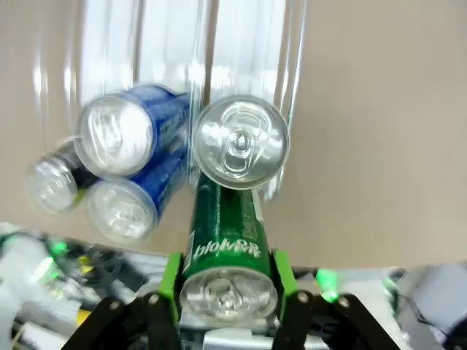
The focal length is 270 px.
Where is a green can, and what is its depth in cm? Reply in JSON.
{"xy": [229, 288], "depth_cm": 11.2}
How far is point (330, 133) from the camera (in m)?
0.277
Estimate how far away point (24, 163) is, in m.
0.302
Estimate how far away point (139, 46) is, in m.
0.237
